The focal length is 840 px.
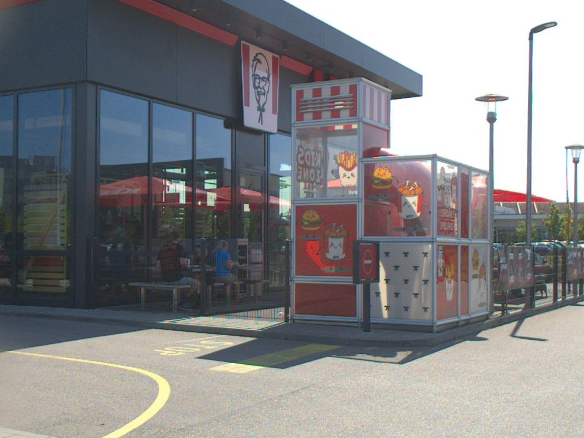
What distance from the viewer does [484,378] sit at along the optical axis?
932cm

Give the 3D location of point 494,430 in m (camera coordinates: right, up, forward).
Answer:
(1.63, -1.62, 6.88)

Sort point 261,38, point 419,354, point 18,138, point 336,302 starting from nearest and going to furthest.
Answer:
point 419,354 < point 336,302 < point 18,138 < point 261,38

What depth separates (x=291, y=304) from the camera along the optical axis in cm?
1375

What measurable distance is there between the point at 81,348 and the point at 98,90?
658 cm

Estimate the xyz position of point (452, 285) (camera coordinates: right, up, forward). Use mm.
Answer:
(2506, -999, 13342)

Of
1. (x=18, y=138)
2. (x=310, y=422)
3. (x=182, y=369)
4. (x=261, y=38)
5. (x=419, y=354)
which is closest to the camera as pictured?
(x=310, y=422)

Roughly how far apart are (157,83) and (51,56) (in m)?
2.37

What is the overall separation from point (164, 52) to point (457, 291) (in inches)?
319

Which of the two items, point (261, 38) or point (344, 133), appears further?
point (261, 38)

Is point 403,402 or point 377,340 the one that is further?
point 377,340

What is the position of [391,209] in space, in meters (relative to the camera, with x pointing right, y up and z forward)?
(1.67, 0.16, 14.35)

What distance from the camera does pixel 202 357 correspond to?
10.2 meters

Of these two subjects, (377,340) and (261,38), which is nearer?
(377,340)

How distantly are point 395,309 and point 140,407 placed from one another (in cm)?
636

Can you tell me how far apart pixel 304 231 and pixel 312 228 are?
0.45 feet

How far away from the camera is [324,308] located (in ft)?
44.6

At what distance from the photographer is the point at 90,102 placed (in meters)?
15.9

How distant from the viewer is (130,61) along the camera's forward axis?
660 inches

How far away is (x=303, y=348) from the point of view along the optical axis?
11309mm

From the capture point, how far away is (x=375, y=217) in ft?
44.9

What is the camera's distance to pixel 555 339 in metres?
13.0

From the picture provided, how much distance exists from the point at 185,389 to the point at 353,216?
5729mm
